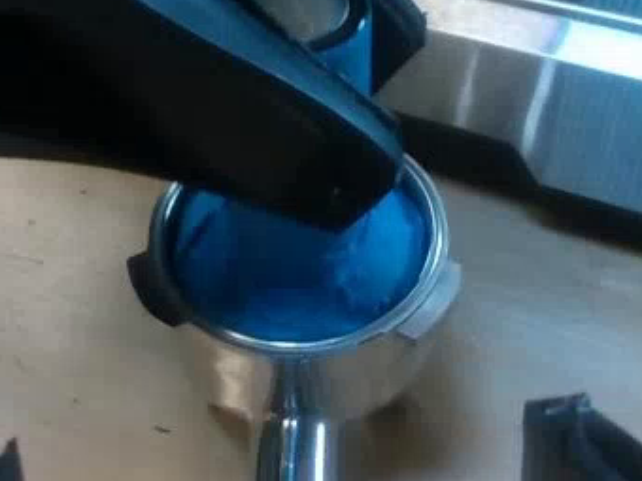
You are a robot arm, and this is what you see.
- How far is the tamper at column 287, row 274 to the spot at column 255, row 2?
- 5.6 centimeters
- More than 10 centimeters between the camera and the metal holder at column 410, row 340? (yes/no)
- yes
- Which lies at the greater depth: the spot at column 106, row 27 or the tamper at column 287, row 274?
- the tamper at column 287, row 274
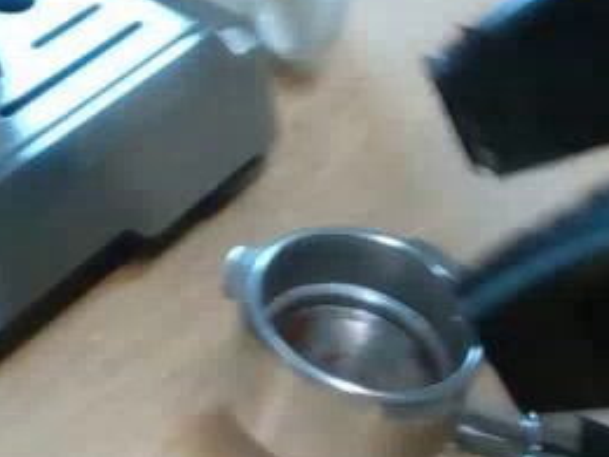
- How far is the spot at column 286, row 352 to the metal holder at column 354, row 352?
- 3.7 centimeters
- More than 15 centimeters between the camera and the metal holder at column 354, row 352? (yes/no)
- yes
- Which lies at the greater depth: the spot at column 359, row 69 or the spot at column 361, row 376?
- the spot at column 359, row 69
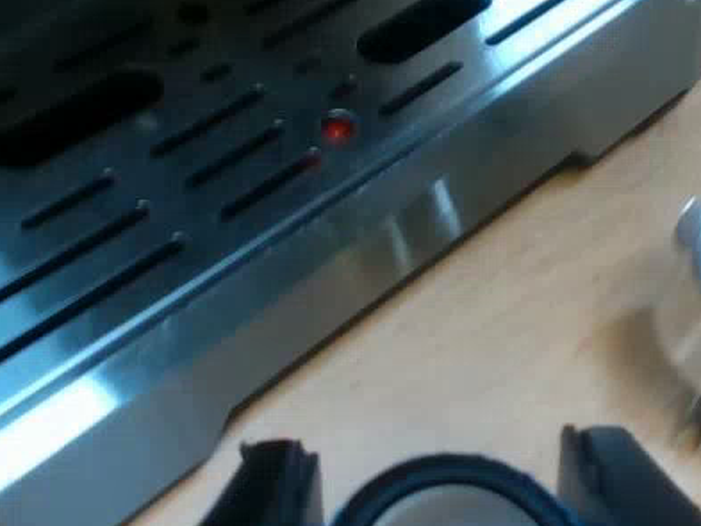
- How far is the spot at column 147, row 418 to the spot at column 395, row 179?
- 9.9 centimeters
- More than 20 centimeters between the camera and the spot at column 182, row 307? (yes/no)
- yes
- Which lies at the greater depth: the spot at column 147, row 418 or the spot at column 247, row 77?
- the spot at column 247, row 77
